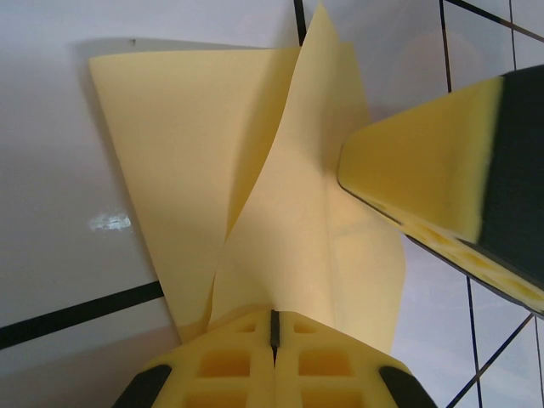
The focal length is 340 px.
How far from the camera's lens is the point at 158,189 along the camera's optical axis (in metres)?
0.079

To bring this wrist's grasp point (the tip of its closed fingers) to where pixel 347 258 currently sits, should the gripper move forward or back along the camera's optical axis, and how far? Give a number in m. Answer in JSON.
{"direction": "forward", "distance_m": 0.025}

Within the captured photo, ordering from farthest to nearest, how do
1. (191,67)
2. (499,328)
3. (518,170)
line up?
(499,328) > (191,67) > (518,170)

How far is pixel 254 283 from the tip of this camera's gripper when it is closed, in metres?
0.014

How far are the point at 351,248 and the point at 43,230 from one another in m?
0.092

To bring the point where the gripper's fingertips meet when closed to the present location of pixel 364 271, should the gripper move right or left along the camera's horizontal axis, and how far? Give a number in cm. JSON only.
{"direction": "right", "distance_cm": 3.3}

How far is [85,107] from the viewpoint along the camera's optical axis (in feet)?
0.231

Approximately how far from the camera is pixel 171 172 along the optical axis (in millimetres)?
81

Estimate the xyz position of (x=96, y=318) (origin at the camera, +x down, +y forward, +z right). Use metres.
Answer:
(0.024, 0.071, -0.037)

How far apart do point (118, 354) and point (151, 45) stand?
0.233 feet

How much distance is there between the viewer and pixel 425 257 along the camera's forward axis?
151 mm

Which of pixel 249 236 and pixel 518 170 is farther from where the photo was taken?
pixel 249 236

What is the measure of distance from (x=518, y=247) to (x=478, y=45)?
0.179 metres

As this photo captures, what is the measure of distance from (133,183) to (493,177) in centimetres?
7.5

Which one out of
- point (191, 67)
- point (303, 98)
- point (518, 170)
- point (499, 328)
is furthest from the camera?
point (499, 328)

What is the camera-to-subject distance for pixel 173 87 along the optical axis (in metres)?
0.082

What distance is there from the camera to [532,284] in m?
0.068

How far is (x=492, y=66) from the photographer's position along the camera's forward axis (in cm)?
20.3

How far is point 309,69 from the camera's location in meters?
0.110

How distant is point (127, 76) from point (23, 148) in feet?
0.086

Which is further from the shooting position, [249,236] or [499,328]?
[499,328]

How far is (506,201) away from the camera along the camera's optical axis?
0.064 meters

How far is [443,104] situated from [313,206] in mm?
48

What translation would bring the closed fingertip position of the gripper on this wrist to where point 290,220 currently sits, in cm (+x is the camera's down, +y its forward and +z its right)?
(-3.0, 0.9, 0.5)

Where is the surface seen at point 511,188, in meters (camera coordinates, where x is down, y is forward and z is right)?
(-0.003, 0.064, 0.046)

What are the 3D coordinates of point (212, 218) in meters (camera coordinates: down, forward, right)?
(0.003, 0.088, -0.015)
